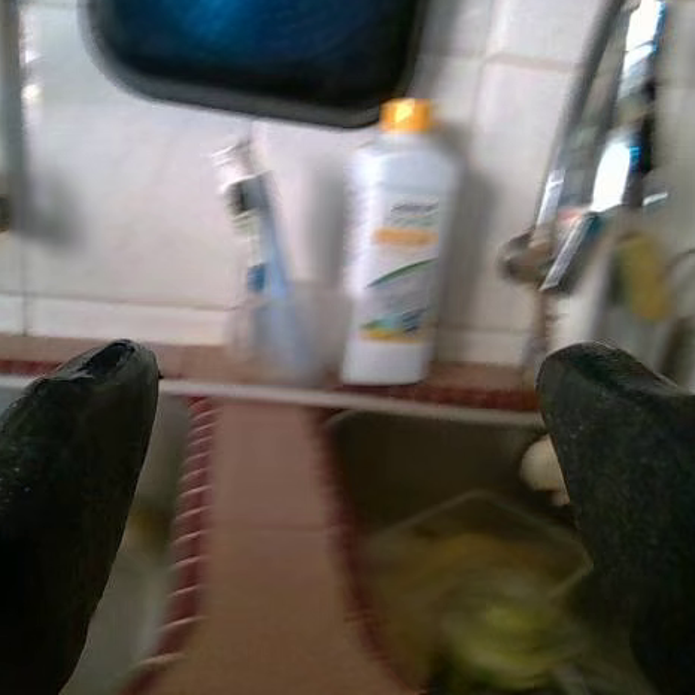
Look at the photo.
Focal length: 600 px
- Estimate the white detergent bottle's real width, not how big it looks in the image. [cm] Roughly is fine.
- about 8 cm
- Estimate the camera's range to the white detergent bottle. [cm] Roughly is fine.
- about 46 cm
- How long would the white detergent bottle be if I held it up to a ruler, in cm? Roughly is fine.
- about 23 cm
